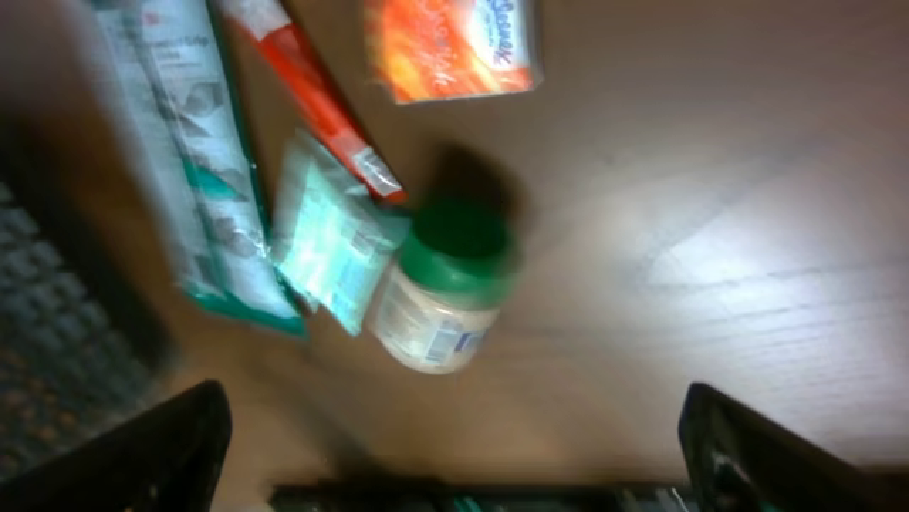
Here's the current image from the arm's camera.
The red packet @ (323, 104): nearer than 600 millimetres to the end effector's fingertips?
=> Yes.
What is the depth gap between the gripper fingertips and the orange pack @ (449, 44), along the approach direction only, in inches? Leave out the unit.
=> 6.1
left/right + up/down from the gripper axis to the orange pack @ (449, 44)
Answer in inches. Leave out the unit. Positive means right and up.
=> [-0.1, 2.8]
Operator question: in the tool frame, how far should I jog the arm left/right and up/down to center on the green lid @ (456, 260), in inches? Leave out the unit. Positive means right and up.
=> [0.1, -1.0]
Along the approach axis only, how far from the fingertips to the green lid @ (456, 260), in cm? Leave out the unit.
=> 13.1
